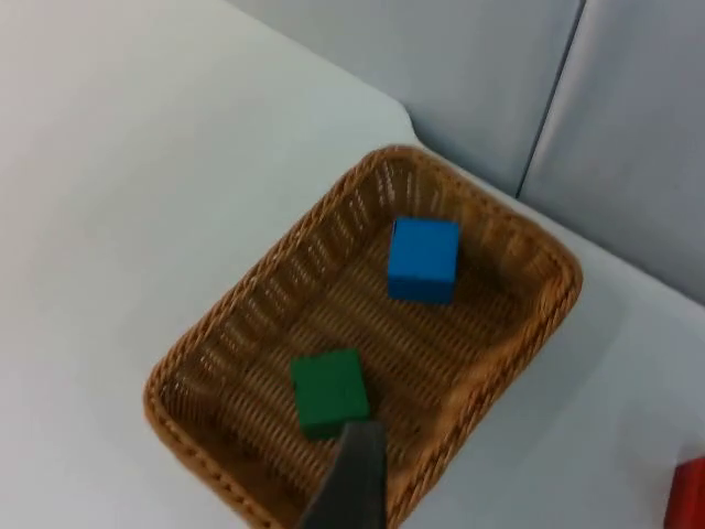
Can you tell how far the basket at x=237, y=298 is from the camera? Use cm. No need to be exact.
49

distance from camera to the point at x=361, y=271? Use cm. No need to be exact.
55

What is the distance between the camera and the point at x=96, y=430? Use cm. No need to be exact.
52

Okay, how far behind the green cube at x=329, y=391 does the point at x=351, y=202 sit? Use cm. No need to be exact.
7

